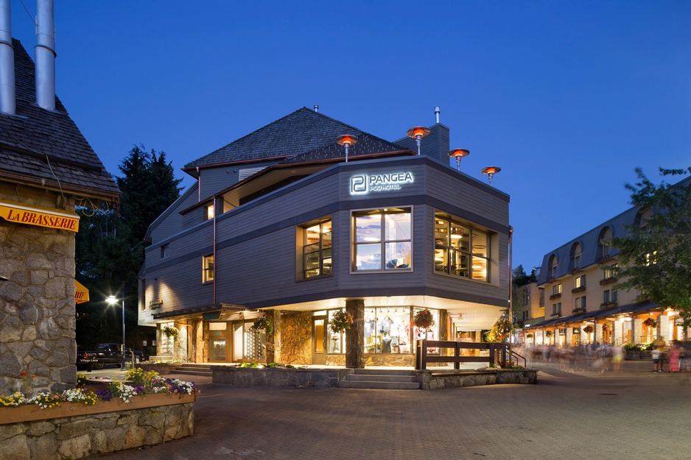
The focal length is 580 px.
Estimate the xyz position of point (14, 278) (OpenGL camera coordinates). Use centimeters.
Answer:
(-466, -68, -818)

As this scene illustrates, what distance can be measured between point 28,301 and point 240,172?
22.0 m

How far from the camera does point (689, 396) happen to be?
1536 centimetres

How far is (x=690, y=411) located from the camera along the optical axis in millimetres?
12188

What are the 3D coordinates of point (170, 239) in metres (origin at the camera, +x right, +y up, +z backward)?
(-9.75, -0.53, -32.38)

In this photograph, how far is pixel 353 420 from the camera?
36.6 feet

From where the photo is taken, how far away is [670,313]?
124 ft

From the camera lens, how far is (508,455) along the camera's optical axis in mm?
8055

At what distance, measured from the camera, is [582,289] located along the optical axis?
52.9 m

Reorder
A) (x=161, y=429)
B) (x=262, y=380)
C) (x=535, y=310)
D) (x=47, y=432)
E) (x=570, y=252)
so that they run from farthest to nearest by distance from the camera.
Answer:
(x=535, y=310), (x=570, y=252), (x=262, y=380), (x=161, y=429), (x=47, y=432)

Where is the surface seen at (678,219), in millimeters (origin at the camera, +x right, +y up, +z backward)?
(13139, 407, -22891)

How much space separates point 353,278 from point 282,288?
3892 mm

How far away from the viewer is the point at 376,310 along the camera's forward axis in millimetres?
21766

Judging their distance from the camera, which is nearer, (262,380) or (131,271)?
(262,380)

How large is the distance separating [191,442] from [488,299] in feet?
52.5

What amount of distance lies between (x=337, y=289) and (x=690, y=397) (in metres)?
10.7

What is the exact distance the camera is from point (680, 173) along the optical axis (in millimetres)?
23641

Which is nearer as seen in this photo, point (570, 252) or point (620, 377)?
point (620, 377)

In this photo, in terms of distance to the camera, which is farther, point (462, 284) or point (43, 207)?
point (462, 284)

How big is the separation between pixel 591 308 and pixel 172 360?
120 feet

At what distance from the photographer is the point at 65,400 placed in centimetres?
780

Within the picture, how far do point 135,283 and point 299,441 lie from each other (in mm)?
44778

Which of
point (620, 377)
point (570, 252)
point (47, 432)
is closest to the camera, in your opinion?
point (47, 432)
